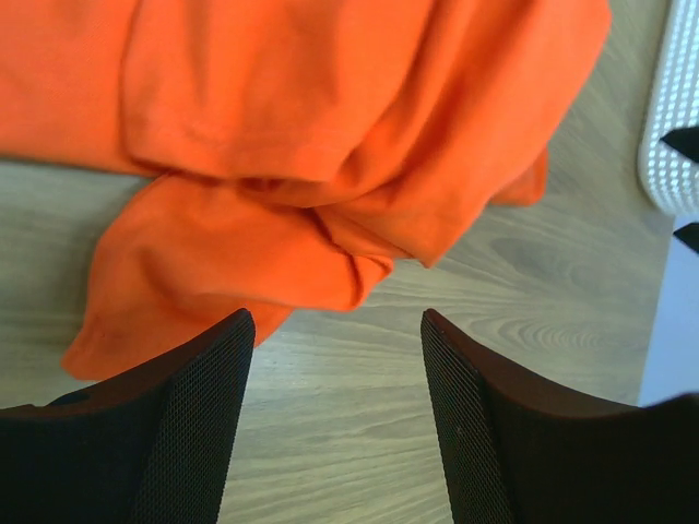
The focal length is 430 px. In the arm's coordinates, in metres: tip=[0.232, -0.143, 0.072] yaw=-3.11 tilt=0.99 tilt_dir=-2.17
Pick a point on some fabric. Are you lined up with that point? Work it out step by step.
Fabric: pixel (323, 141)
Where the gripper would land, going straight down: (270, 295)
Offset right in the image ≈ 0.000 m
Offset up in the image ≈ 0.059 m
Image right, in the arm's axes = (cos(yaw), sin(yaw)) = (cos(-3.11), sin(-3.11)) = (-1.000, -0.032)
Image up, in the arm's axes = (-sin(yaw), cos(yaw)) = (0.032, -1.000)
Move = offset right * image right + offset up * image up = 0.000 * (-1.000, -0.032) + 0.059 * (0.032, -1.000) = (0.002, -0.059) m
New position = tip + move = (0.232, -0.143) + (0.002, -0.059) = (0.234, -0.202) m
Length of the move = sqrt(0.002^2 + (-0.059)^2) = 0.059 m
Lined up (within 0.02 m)? 0.059 >= 0.02, so no
